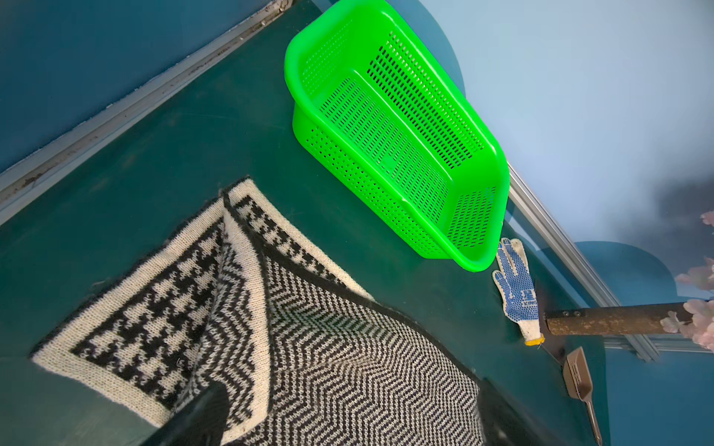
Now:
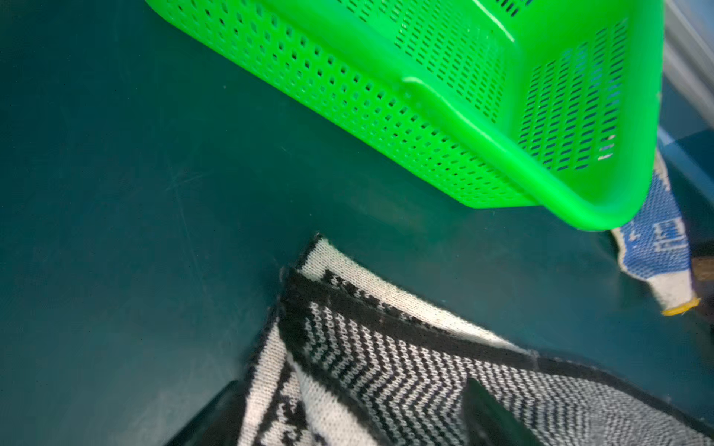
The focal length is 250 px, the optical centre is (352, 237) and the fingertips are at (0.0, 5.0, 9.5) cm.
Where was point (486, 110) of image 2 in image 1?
[435, 210]
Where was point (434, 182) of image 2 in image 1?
[407, 241]
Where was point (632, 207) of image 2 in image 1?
[486, 264]
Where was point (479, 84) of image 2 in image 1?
[432, 197]
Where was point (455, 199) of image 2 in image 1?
[415, 251]
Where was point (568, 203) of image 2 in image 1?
[459, 257]
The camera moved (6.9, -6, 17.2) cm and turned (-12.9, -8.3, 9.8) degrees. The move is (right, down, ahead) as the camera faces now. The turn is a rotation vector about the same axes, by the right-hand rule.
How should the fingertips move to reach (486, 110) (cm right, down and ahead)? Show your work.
Match in image 1: (435, 210)
Lens distortion: small, but non-square pixels can throw off triangulation
Estimated depth ≈ 24.0 cm
Right of the camera ≈ 12.9 cm
Down from the camera ≈ -11.5 cm
From the fingertips = (right, down, depth) - fingertips = (12.9, -11.5, 24.0) - (0.0, 5.0, 9.5) = (12.9, -16.5, 14.5) cm
Would closing now pinch that exact spot? no
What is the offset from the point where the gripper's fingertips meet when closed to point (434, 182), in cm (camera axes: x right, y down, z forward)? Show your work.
Match in image 1: (407, 241)
Lens distortion: small, but non-square pixels can throw off triangulation
Estimated depth ≈ 19.9 cm
Right of the camera ≈ 6.5 cm
Down from the camera ≈ -4.1 cm
From the fingertips = (right, down, depth) - fingertips = (6.5, -4.1, 19.9) - (0.0, 5.0, 9.5) = (6.5, -9.1, 10.4) cm
Would closing now pinch that exact spot? no
